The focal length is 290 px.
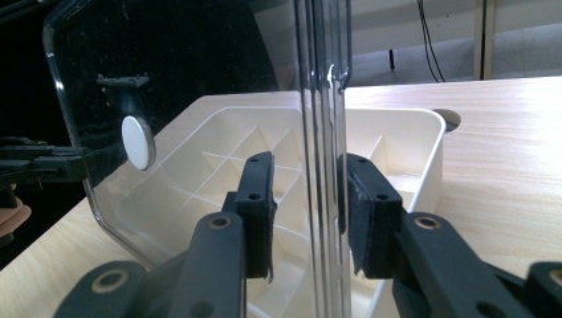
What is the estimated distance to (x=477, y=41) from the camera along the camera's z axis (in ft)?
4.005

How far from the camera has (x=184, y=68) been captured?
0.608 ft

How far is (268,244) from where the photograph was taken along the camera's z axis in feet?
0.258

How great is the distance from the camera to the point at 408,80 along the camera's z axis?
5.015ft

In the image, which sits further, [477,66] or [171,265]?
[477,66]

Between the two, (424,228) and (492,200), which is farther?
(492,200)

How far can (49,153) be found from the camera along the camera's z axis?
29.4 cm

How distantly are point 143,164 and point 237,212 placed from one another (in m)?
0.193

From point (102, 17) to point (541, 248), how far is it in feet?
1.196

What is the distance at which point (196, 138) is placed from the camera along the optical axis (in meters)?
0.199

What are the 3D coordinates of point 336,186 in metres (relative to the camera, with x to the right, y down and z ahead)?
(0.017, 0.008, 0.087)

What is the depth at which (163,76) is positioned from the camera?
0.655 feet

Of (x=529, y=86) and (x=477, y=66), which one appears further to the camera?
(x=477, y=66)

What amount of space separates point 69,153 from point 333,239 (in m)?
0.309

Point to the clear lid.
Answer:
(325, 133)

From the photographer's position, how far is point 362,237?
8.1cm

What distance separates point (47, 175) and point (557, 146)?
0.467 metres

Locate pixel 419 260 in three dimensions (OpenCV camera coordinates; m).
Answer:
(0.030, 0.022, 0.061)
